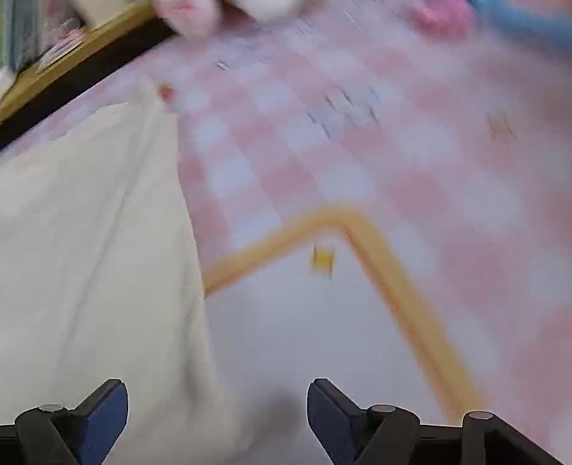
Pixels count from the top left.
The estimated depth of the spot at column 83, row 357 from the camera is 226 millimeters.
From the lens, the spot at column 316, row 235 is about 226 millimeters away.
As far as I can tell, the spot at column 497, row 80 is 249 millimeters from the camera.
As far as I can tell, the spot at column 361, row 60 is 299 millimeters from the camera.
